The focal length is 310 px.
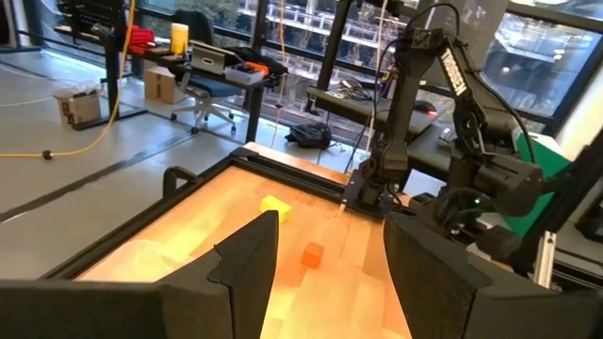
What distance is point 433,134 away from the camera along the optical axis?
123.9cm

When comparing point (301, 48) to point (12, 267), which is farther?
point (301, 48)

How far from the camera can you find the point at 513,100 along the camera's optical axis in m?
3.000

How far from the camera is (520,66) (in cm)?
288.7

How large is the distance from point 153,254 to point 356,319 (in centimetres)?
33.9

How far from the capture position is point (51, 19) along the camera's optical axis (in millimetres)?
3788

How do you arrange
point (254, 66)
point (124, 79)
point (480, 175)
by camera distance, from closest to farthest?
point (480, 175), point (254, 66), point (124, 79)

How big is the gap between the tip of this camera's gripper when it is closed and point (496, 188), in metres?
0.414

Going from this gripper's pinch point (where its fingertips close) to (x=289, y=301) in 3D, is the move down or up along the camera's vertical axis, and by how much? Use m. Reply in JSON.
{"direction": "down", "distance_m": 0.181}

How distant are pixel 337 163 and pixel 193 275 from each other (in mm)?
2925

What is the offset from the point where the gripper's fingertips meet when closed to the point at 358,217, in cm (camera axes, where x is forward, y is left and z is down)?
(61.9, -11.9, 8.7)

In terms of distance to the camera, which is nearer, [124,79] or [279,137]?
[279,137]

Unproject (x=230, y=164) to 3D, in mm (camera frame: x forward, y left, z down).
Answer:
(801, 194, -22)

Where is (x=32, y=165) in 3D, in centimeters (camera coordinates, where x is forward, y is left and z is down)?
(206.3, 186.1, -5.0)

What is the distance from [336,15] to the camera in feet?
3.583

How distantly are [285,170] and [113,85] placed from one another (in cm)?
258.0

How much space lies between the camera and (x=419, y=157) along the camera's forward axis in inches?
40.16

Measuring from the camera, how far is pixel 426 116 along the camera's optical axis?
121.1cm

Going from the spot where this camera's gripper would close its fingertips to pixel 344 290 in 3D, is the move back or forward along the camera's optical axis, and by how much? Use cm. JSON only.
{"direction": "forward", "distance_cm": 40.6}

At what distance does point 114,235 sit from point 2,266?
1448 mm

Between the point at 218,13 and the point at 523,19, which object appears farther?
the point at 218,13

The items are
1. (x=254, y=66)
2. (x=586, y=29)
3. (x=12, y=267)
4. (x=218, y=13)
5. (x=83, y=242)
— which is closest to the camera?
(x=12, y=267)

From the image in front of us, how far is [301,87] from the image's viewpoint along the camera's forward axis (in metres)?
3.528

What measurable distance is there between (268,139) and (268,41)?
1256 mm

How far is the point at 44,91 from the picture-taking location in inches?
121.65

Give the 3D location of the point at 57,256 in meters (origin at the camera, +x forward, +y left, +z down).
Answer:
(1.491, 1.219, 0.416)

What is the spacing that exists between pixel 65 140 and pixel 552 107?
437.4 cm
